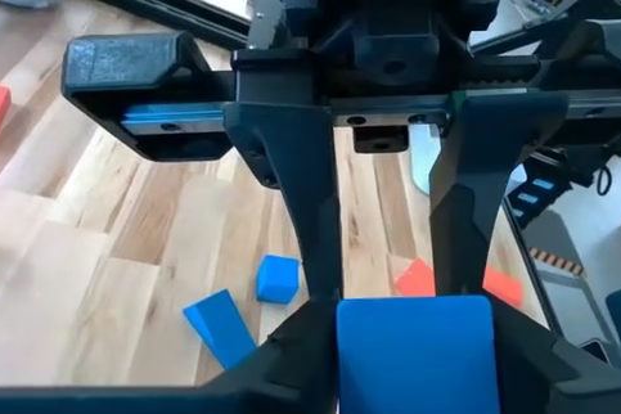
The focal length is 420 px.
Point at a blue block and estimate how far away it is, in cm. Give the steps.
Position in the image: (415, 341)
Edge pixels: (339, 382), (495, 376)
Span in the image = √((495 − 339)² + (382 − 376)²) = 156 px
Physical span ≈ 3.0 cm
Depth = focal length × physical span / span in the image = 420 × 3.0 / 156 = 8.1 cm
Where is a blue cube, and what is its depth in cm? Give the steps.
Position in the image: (275, 287)
Edge pixels: (274, 303), (281, 256)
Span in the image = √((281 − 274)² + (303 − 256)²) = 48 px
Physical span ≈ 4.1 cm
Depth = focal length × physical span / span in the image = 420 × 4.1 / 48 = 35.9 cm
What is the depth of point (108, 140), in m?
0.40
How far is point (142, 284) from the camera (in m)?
0.33
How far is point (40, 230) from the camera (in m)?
0.32
